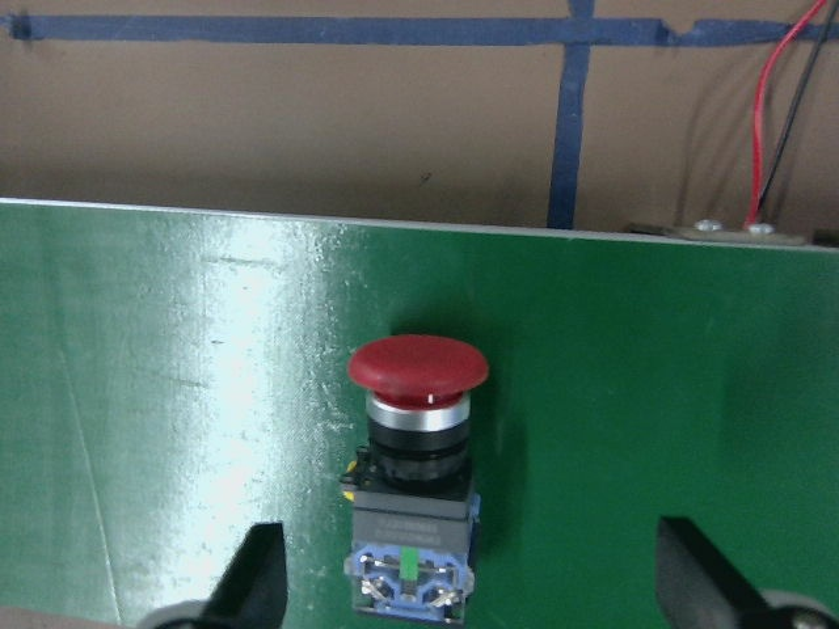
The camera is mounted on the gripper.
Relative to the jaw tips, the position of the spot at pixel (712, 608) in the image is lower.
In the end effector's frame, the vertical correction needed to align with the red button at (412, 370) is 4.2cm up.
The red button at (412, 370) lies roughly 4.5cm from the fingertips.
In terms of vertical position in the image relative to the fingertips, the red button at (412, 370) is further up.
